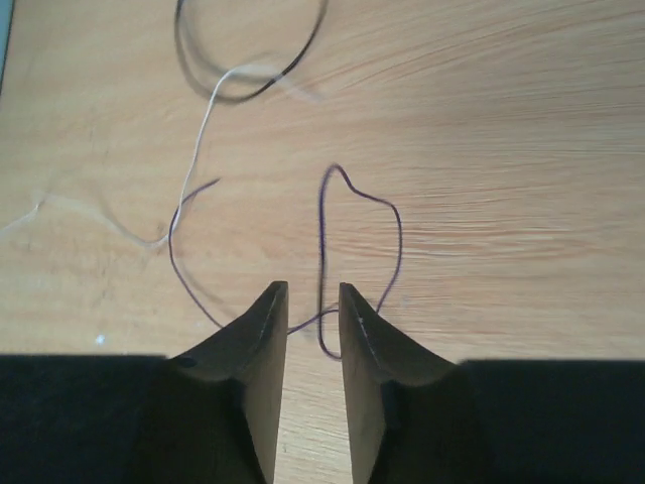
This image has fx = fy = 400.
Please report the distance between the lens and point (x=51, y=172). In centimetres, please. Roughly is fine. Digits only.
41
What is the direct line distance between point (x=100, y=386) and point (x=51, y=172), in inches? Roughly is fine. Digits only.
18
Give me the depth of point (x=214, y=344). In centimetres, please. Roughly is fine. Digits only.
9
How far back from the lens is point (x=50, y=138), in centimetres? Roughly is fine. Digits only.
41
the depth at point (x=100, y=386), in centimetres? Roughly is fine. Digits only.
3
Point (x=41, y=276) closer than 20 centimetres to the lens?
no
